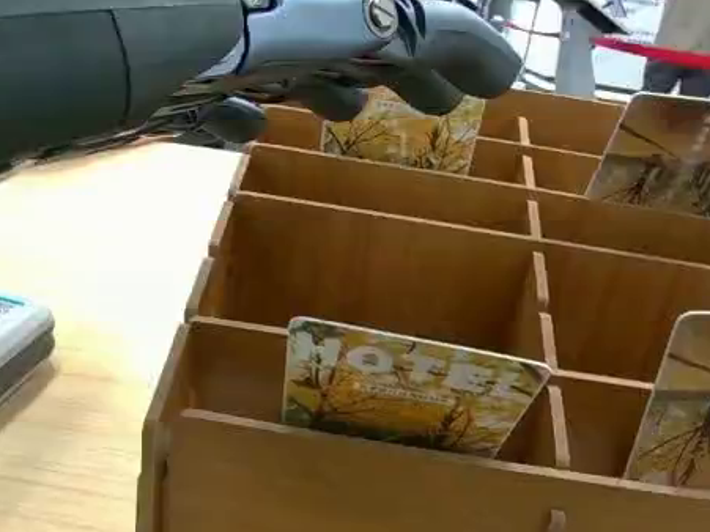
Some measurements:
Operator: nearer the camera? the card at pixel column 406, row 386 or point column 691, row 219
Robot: card at pixel column 406, row 386
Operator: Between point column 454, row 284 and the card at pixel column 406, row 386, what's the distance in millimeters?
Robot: 64
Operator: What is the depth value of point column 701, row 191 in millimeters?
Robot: 188
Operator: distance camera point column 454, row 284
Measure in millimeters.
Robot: 183
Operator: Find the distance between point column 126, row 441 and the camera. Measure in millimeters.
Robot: 210
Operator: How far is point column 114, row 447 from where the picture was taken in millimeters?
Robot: 205
